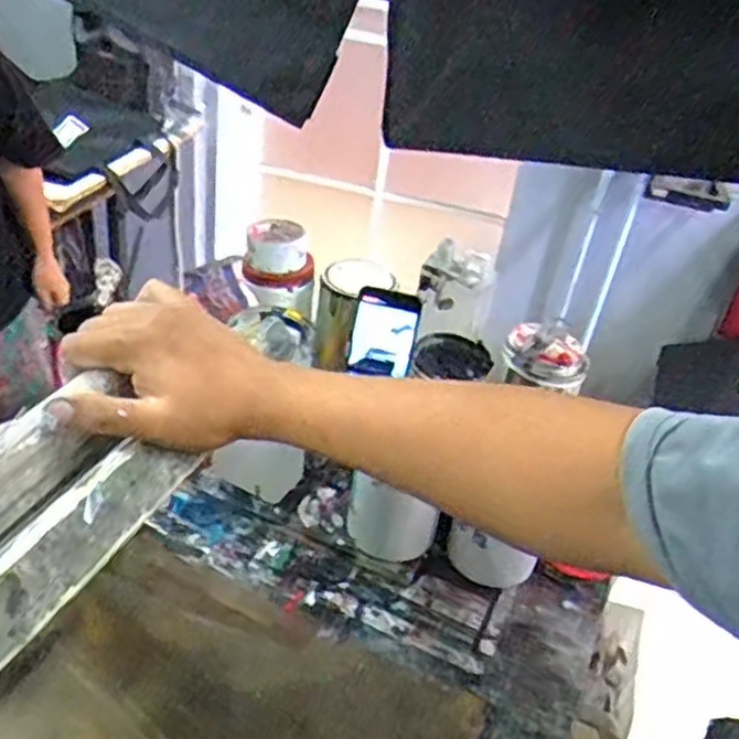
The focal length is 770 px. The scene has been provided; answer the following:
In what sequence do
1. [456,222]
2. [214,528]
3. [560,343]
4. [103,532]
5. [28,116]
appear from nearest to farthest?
[103,532] < [214,528] < [560,343] < [28,116] < [456,222]

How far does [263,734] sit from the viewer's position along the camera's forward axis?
2.343 feet

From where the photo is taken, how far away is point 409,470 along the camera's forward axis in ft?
1.442

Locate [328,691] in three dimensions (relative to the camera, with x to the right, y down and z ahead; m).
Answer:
(-0.040, 0.313, 0.753)

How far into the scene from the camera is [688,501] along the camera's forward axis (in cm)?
35.5

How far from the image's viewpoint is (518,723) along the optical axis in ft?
2.471

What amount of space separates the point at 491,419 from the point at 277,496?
0.520 m

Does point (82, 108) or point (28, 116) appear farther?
point (82, 108)

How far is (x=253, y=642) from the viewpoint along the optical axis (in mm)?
787

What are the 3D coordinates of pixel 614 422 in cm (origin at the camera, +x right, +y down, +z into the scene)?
(12.7, 2.8, 40.1)

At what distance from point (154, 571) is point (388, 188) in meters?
1.810

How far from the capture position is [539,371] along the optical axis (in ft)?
3.268

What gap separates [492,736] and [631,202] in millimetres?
1601

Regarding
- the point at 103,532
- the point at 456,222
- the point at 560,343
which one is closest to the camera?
the point at 103,532

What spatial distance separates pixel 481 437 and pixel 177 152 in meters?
2.017

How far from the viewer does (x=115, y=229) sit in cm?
200.6

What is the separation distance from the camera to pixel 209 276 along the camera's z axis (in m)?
0.995

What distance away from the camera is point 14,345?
4.964 feet

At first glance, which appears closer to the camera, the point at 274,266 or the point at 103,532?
the point at 103,532

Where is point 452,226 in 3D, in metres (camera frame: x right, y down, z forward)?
(0.273, -0.468, 2.536)

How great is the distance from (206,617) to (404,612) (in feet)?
0.685

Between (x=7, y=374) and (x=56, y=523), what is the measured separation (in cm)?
122.8

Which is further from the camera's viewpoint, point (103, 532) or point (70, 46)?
point (70, 46)
